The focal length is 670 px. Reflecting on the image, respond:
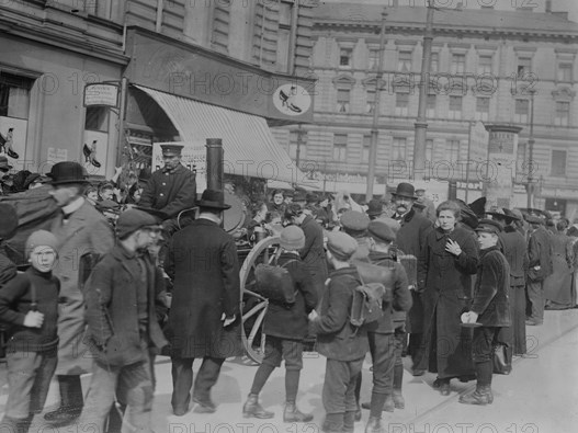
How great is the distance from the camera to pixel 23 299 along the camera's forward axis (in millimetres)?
4050

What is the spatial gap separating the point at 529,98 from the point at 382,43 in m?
9.72

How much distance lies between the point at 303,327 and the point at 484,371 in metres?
1.89

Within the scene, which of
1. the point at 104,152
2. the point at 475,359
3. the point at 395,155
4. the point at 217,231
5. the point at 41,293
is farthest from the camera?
the point at 395,155

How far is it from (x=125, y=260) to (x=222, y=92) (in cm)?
1252

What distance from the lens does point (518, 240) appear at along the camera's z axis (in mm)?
8581

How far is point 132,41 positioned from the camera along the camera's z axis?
13.5 meters

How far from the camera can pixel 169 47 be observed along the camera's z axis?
14.4 metres

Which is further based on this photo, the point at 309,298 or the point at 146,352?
the point at 309,298

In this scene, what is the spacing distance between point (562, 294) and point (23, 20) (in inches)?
430

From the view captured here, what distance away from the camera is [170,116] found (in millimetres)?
12959

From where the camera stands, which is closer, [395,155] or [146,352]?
[146,352]

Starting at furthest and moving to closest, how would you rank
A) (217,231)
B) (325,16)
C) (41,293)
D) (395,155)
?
(395,155), (325,16), (217,231), (41,293)

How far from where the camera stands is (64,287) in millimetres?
4467

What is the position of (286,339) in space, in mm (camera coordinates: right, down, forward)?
(-18, 979, 5348)

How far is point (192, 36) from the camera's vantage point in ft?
50.4

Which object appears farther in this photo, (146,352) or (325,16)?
(325,16)

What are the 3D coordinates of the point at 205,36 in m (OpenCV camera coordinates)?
(-1.96, -4.22, 15.68)

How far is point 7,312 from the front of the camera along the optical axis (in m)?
3.97

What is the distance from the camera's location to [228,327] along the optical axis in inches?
212

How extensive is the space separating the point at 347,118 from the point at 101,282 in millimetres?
33653

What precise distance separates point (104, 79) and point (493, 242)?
26.9 feet

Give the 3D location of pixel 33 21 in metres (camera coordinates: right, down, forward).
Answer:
(-4.11, -3.14, 10.70)
